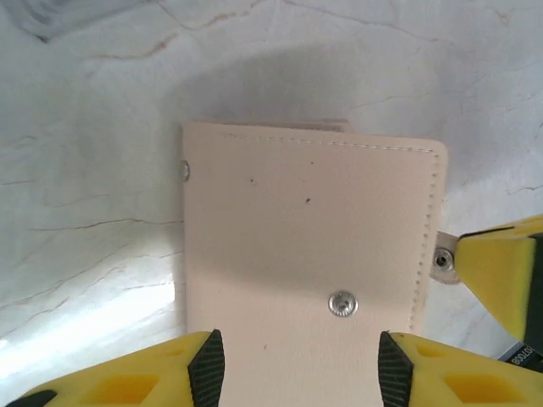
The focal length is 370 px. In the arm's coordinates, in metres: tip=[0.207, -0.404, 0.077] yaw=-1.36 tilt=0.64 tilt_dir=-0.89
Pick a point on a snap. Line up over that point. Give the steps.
Snap: at (342, 303)
Where the gripper would land: (236, 298)
Gap right in the image ≈ 0.027 m
Gap up in the image ≈ 0.000 m
Image right, in the arm's axes = (cos(yaw), sin(yaw)) = (cos(-1.36), sin(-1.36)) = (0.209, -0.978)
Image up, in the arm's axes = (-sin(yaw), cos(yaw)) = (0.978, 0.209)
Move = gap right · image right + gap up · image up = 0.027 · (0.209, -0.978) + 0.000 · (0.978, 0.209) = (0.006, -0.026) m
Goal = tip + move = (0.207, -0.404) + (0.006, -0.026) = (0.213, -0.430) m
Length of the move = √(0.006² + (-0.026)²) = 0.027 m
Already lined up (within 0.02 m)? 0.027 ≥ 0.02, so no
